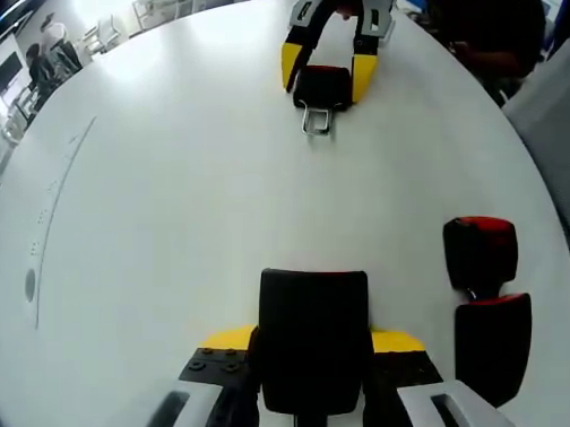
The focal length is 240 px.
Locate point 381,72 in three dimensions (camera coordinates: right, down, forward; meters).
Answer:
(0.107, -0.162, 0.223)

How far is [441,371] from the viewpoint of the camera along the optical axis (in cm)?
10.1

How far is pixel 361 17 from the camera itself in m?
0.164

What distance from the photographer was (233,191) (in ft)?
0.558

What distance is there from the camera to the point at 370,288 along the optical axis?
13.2 cm

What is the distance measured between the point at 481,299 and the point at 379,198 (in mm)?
99

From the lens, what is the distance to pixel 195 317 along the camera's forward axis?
0.440ft

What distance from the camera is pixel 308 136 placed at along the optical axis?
0.611 feet

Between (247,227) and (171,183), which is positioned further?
(171,183)

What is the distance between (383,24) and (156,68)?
0.329 m

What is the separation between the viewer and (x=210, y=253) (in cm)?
15.2

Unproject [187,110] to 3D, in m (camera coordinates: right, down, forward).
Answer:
(-0.105, -0.108, 0.221)

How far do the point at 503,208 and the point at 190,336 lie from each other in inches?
10.22

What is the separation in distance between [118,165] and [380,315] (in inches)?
10.45

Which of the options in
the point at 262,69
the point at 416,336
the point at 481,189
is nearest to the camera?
the point at 416,336

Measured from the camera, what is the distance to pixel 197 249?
0.154 m

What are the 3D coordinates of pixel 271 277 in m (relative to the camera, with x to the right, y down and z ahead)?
(-0.006, 0.029, 0.107)

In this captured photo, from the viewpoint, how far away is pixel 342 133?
18.4 cm

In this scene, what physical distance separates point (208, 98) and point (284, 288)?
0.213 m

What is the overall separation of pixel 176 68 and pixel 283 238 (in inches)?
11.86

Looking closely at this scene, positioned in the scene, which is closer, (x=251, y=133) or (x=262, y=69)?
(x=251, y=133)

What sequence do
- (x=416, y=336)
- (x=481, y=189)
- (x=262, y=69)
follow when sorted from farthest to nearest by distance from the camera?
(x=262, y=69)
(x=481, y=189)
(x=416, y=336)
